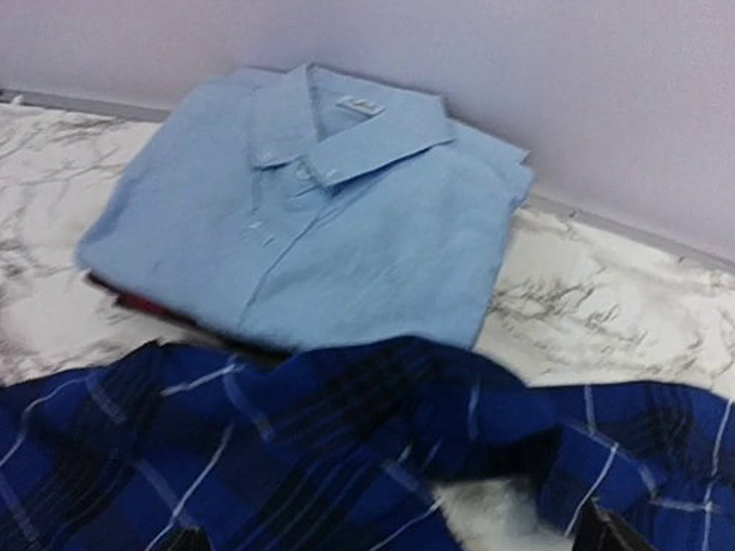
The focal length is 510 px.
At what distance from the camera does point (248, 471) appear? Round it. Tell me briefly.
The depth of point (248, 471) is 26 centimetres.
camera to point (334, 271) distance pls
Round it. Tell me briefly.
The camera sees point (334, 271) at a depth of 29 centimetres.
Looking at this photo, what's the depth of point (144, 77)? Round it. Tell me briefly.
From where the picture was taken, point (144, 77) is about 49 centimetres away.
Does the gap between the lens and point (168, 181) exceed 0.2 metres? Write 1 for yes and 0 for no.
1
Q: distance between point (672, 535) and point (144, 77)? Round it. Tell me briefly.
Point (672, 535) and point (144, 77) sit about 63 centimetres from each other.
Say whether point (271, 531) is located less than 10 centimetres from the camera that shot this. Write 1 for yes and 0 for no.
0
